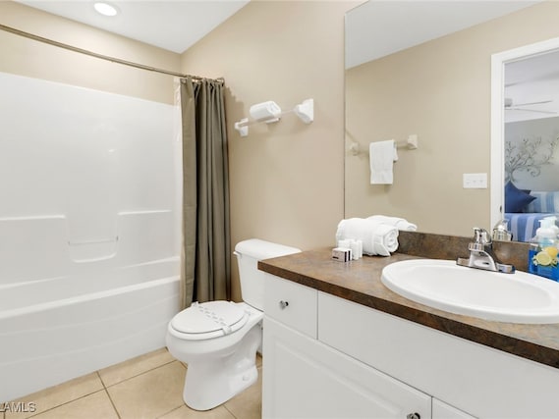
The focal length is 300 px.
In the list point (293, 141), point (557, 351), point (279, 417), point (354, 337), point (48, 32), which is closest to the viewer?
point (557, 351)

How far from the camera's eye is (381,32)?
1377 millimetres

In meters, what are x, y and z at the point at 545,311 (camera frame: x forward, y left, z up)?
(0.63, -0.57, -0.22)

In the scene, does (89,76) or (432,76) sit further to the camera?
(89,76)

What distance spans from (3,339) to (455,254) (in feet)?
7.17

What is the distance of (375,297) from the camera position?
777mm

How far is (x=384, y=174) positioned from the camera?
1.37 metres

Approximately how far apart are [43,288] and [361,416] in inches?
92.6

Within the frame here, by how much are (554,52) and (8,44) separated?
3049 millimetres

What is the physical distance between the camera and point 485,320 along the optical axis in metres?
0.63

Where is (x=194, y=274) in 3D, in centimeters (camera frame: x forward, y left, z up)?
(212, 61, -46)

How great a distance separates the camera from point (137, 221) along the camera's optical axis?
8.65 feet

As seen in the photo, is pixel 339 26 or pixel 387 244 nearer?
pixel 387 244

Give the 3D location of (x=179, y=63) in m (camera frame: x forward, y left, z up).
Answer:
(2.90, 0.97, 1.42)

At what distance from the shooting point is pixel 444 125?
117 centimetres

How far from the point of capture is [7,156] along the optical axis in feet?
6.80

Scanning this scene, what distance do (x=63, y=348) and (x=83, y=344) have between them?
0.31 ft

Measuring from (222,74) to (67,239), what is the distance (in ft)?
5.76

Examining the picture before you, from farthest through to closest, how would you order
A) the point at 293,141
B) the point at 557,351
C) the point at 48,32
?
1. the point at 48,32
2. the point at 293,141
3. the point at 557,351

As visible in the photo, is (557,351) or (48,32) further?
(48,32)

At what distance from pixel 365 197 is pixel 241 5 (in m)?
1.67

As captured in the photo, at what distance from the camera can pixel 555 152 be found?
3.04 feet

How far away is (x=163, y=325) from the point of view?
2095mm
